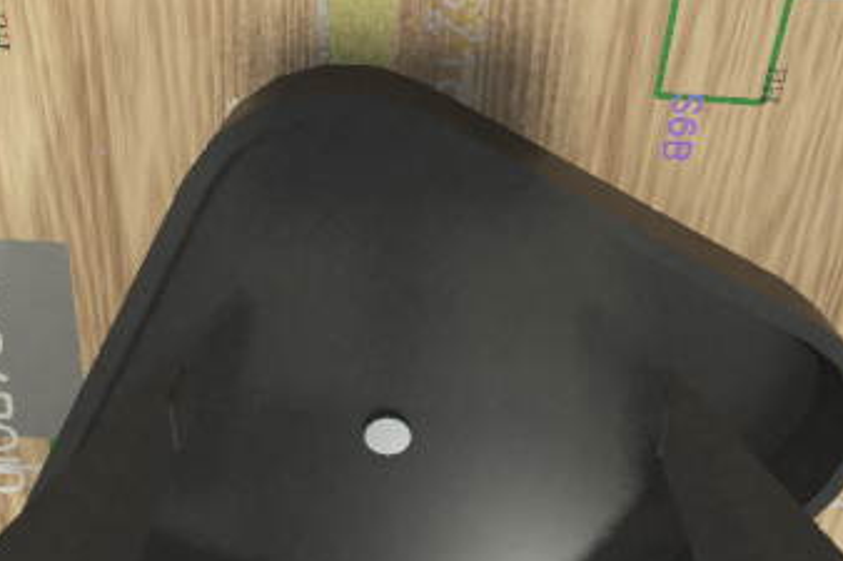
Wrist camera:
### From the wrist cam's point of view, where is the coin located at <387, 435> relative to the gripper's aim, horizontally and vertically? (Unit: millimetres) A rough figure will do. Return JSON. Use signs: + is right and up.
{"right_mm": -16, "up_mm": -123}

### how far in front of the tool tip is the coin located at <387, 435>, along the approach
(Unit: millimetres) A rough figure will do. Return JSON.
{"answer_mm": 123}

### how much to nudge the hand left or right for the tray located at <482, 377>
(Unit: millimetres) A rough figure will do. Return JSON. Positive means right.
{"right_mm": 25}

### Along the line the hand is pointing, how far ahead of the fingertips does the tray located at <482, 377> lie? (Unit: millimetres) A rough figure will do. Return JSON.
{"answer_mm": 125}

